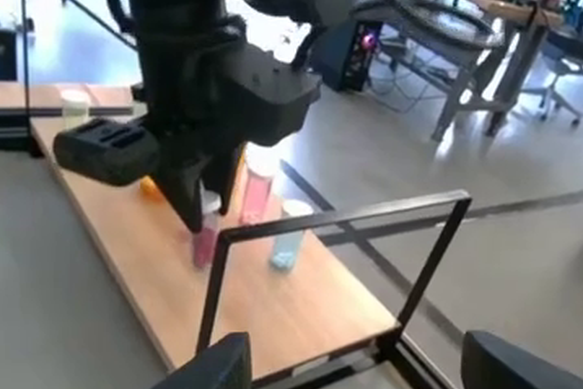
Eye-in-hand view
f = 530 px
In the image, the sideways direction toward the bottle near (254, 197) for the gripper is left.
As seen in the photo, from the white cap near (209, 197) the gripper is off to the right.
